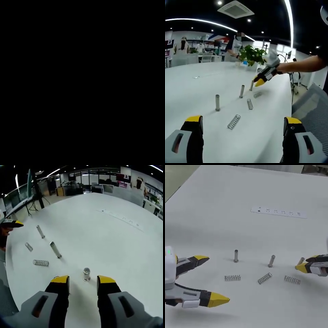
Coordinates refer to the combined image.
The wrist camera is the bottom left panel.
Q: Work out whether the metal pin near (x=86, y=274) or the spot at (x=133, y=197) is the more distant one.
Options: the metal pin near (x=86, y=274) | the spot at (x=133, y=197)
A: the spot at (x=133, y=197)
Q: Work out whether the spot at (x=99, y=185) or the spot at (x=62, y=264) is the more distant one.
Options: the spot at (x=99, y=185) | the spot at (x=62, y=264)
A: the spot at (x=99, y=185)
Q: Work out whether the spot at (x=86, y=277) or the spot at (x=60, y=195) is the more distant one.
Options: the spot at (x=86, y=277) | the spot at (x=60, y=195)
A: the spot at (x=60, y=195)
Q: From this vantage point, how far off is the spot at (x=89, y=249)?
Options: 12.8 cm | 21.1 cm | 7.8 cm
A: 21.1 cm
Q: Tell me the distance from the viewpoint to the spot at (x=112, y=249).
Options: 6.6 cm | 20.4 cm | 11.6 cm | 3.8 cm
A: 20.4 cm
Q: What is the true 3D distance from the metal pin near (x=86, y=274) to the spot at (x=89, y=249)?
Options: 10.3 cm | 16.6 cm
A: 10.3 cm
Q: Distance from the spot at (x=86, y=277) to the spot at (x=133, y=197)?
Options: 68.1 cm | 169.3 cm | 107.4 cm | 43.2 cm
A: 107.4 cm
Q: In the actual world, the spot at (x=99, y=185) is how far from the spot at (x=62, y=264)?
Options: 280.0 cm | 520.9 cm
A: 520.9 cm
